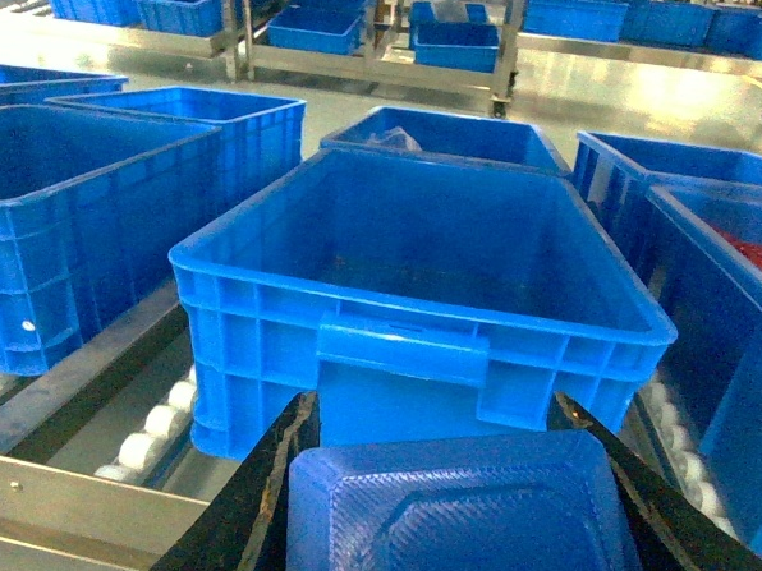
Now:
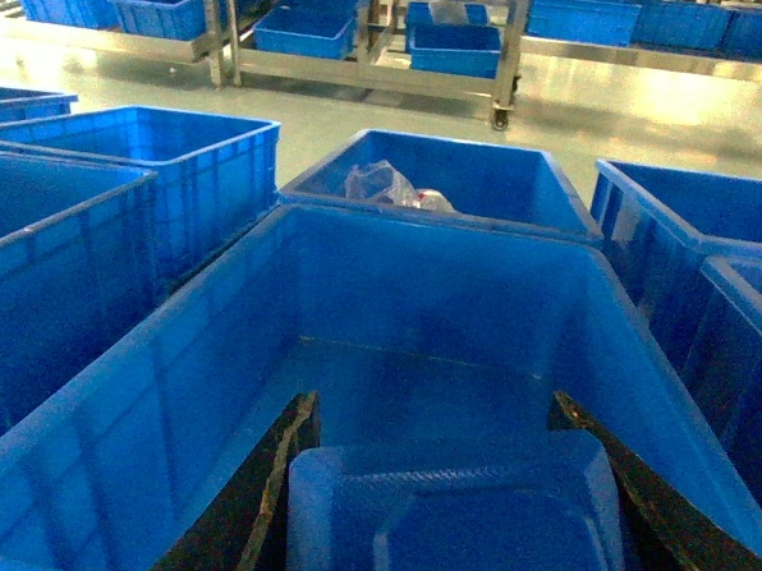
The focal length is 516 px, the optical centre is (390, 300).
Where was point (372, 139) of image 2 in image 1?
[386, 114]
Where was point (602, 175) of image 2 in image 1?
[582, 143]
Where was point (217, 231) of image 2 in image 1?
[258, 186]
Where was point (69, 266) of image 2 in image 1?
[167, 188]
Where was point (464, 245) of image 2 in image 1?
[465, 179]
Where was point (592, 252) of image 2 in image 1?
[563, 181]
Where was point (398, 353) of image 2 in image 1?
[413, 269]
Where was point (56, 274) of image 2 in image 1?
[160, 192]
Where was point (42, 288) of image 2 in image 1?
[152, 200]
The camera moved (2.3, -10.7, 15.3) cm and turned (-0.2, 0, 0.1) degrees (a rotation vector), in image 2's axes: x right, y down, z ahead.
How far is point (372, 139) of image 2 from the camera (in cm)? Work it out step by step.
In image 1: (386, 114)
Lens distortion: small
With the camera's turn undone = (386, 114) rotated by (0.2, 0, -0.1) degrees = (386, 112)
Parallax in y = 112 - 139 = -27 px
Pixels from centre = 112 - 300 = -188 px
Depth = (focal length * move down - pixels from centre * move ahead) / parallax = (516 * (-10.7) - (-188) * 15.3) / (-27) = (-5521.2 - (-2876.4)) / (-27) = -2644.8 / (-27) = 98.0 cm
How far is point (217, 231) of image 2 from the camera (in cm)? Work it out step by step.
In image 1: (258, 186)
Lens distortion: small
With the camera's turn undone = (258, 186) rotated by (0.2, 0, -0.1) degrees = (258, 184)
Parallax in y = 184 - 231 = -47 px
Pixels from centre = 184 - 300 = -116 px
Depth = (focal length * move down - pixels from centre * move ahead) / parallax = (516 * (-10.7) - (-116) * 15.3) / (-47) = (-5521.2 - (-1774.8)) / (-47) = -3746.4 / (-47) = 79.7 cm
